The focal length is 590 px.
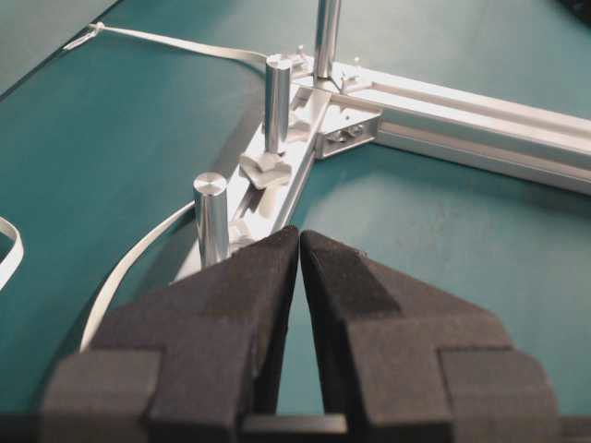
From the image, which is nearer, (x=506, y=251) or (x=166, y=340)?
(x=166, y=340)

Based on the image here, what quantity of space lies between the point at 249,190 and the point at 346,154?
8.5 cm

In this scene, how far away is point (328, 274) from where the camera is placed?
11.9 cm

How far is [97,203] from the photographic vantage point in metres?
0.310

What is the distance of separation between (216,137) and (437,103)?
0.130 metres

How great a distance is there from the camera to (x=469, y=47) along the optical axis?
43.2cm

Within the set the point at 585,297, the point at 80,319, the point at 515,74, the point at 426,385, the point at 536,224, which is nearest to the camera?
the point at 426,385

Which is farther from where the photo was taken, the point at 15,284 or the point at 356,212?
the point at 356,212

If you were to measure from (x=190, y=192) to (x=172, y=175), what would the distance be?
17 mm

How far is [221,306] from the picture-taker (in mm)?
96

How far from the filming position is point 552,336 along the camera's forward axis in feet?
0.885

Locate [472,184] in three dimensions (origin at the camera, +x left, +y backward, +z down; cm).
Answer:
(-10.6, -33.4, -1.9)

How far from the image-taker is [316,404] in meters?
0.242

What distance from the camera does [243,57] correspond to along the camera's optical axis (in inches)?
15.84

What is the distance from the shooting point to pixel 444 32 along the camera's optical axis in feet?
1.458

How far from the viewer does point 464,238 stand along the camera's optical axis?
0.307m

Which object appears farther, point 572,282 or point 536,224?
point 536,224

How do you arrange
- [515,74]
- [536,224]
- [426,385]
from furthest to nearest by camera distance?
[515,74], [536,224], [426,385]

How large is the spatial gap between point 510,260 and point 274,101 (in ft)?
0.471

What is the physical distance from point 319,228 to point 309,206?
1.6 centimetres

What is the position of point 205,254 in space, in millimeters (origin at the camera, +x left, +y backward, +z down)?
(32, -233, 15)

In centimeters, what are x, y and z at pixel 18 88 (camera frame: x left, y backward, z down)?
(17.0, -37.1, -8.2)

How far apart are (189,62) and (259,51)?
1.94 inches
